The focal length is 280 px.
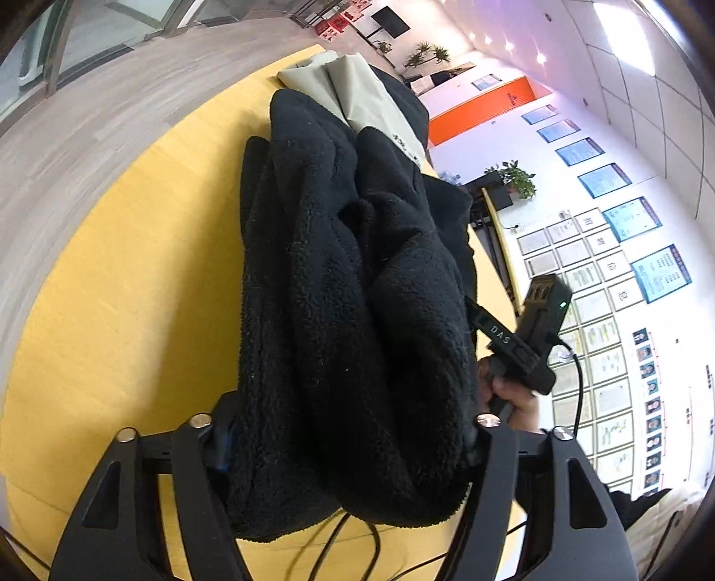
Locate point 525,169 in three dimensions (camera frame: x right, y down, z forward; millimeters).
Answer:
(2310, -1637, 2827)

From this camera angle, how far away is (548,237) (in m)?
2.174

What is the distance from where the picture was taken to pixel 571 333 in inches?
63.04

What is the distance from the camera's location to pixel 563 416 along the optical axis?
53.30 inches

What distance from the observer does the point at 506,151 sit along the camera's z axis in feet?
10.722

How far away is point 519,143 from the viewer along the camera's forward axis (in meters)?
3.146

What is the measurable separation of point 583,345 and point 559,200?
1675 millimetres

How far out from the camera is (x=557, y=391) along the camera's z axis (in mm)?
1479

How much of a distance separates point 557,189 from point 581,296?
146.6 centimetres

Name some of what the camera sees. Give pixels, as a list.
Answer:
- yellow table [134, 277]
- black fleece [349, 291]
- beige garment [358, 85]

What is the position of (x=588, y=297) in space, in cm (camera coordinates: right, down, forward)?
(191.8, 1.8, 160.9)

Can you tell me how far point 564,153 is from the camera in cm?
244.8

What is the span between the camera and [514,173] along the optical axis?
2677 millimetres
